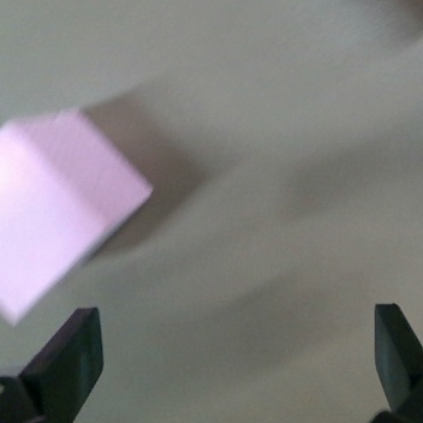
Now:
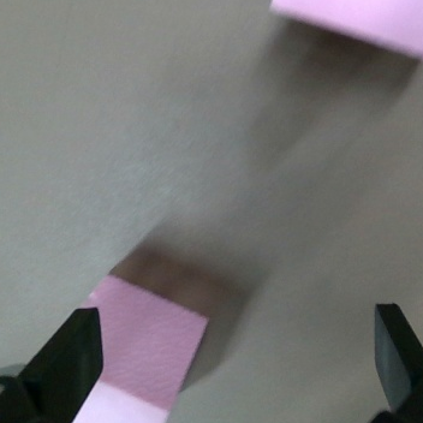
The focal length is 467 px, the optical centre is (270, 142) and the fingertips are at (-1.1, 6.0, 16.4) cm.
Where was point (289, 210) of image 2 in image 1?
[278, 108]
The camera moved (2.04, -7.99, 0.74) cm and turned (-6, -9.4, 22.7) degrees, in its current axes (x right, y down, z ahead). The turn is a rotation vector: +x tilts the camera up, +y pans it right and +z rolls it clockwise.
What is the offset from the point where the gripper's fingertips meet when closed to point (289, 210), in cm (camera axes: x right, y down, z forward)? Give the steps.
Same point in image 1: (278, 108)
Lens distortion: small
With the camera's turn undone = (278, 108) rotated by (6, 9.4, -22.7) degrees = (330, 43)
Disparity in y = 43 - 210 = -167 px
Pixels from centre = 43 - 142 = -99 px
Depth = (focal length * move down - pixels from centre * move ahead) / disparity = (467 * (-7.99) - (-99) * 0.74) / (-167) = (-3731.33 - (-73.26)) / (-167) = -3658.07 / (-167) = 21.9 cm
Right of the camera = (x - centre x) * depth / focal length = (289 - 270) * 21.9 / 467 = 0.9 cm
Down from the camera = (y - centre y) * depth / focal length = (210 - 142) * 21.9 / 467 = 3.2 cm
Offset = (right, down, depth) - fingertips = (0.9, 3.2, 21.9) - (-1.1, 6.0, 16.4) = (2.0, -2.8, 5.5) cm
Between the fingers? no
